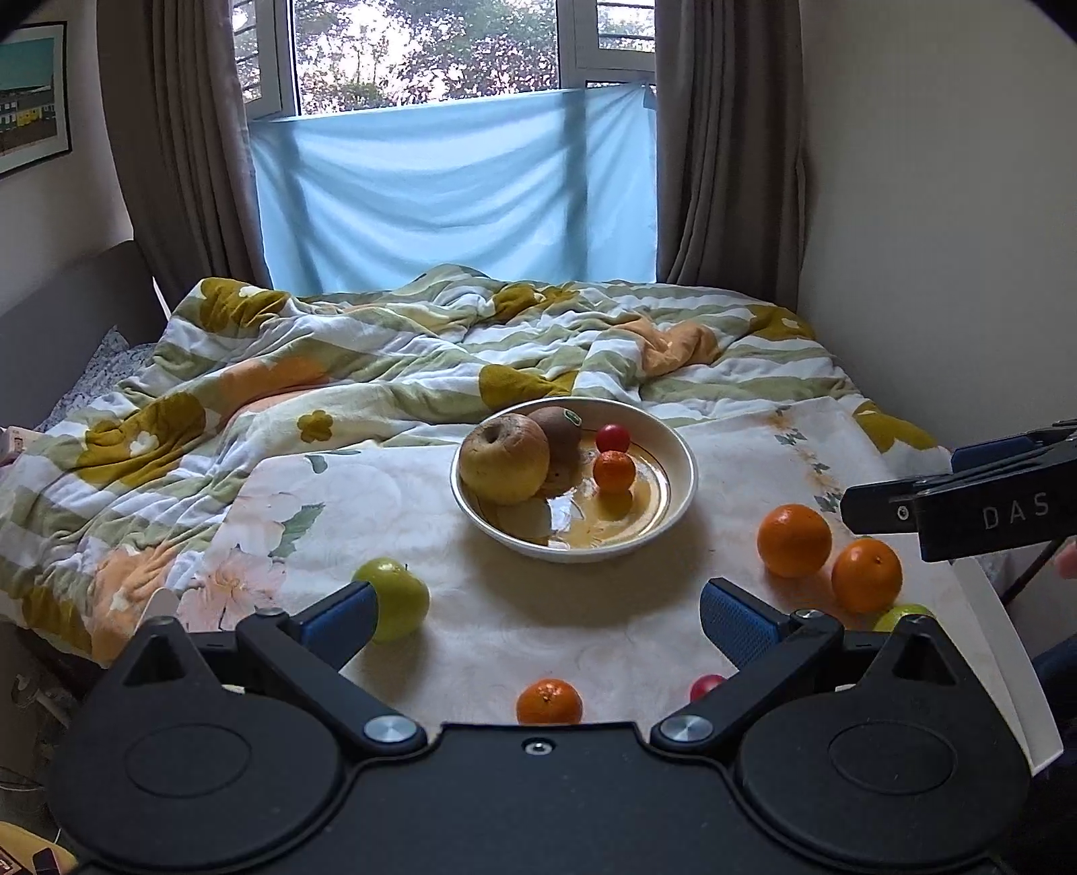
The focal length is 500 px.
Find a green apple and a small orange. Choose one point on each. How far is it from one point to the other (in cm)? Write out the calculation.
Green apple: pixel (402, 593), depth: about 29.6 cm
Small orange: pixel (794, 539), depth: about 31.7 cm
Difference across the image: about 26.4 cm
Depth difference = 31.7 - 29.6 = 2.1 cm
Total distance = sqrt(difference across the image^2 + depth difference^2) = sqrt(26.4^2 + 2.1^2) = 26.5 cm
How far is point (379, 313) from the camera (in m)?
1.003
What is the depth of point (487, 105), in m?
1.198
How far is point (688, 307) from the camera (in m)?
1.183
